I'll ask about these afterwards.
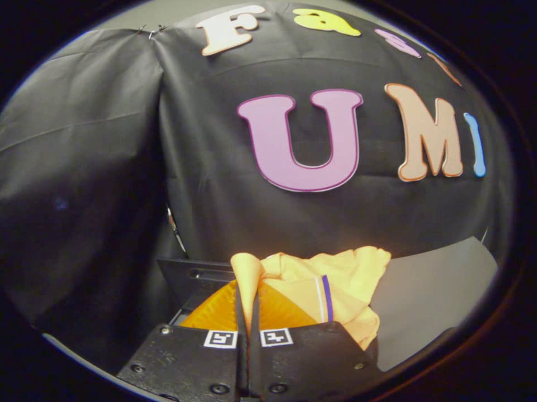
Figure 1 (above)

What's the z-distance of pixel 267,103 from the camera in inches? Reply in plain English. It's 15.8 inches away.
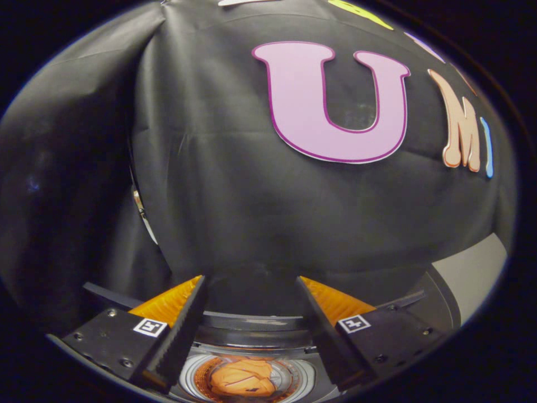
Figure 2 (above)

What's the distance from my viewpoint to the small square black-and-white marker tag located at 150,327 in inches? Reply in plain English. The depth is 2.0 inches.
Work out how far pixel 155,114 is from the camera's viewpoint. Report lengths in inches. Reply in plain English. I'd estimate 8.7 inches.
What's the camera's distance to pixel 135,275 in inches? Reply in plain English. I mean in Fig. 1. 13.7 inches.
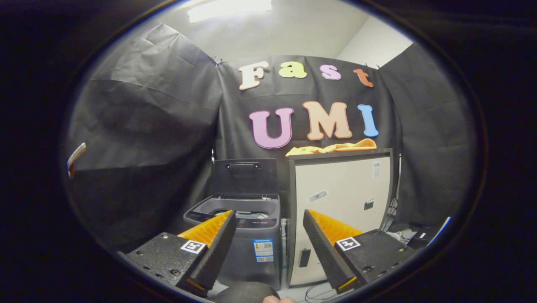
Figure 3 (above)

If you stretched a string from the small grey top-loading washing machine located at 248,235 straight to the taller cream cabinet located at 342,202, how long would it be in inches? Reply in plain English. They're about 12.3 inches apart.
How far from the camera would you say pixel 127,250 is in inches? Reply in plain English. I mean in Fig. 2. It's about 10.0 inches away.
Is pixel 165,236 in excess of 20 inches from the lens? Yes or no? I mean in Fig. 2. no
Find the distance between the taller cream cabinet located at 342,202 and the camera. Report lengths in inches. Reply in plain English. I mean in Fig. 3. Roughly 13.6 inches from the viewpoint.
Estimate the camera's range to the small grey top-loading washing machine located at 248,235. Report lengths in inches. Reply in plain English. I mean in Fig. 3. Somewhere near 14.3 inches.
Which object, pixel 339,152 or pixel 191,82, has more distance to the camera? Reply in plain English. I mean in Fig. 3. My answer is pixel 191,82.
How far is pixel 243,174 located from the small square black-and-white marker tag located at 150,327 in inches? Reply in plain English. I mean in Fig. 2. Roughly 11.3 inches.
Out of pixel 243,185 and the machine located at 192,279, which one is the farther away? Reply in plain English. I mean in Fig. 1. pixel 243,185
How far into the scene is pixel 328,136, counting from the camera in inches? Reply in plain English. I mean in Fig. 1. About 16.2 inches.
